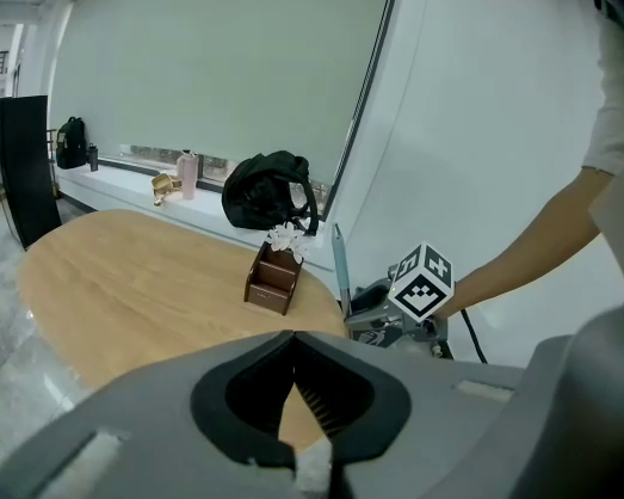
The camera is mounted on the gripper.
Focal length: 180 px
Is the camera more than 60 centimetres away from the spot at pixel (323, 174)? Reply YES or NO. YES
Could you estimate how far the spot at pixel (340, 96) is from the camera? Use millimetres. It's 683 millimetres away.
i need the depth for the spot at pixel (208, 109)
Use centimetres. Depth: 71.8 centimetres.
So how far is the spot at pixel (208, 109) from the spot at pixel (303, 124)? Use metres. Just about 0.537 metres.
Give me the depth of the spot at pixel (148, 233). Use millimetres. Maybe 441 millimetres.
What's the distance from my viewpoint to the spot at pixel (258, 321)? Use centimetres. Its depth is about 35.5 centimetres.
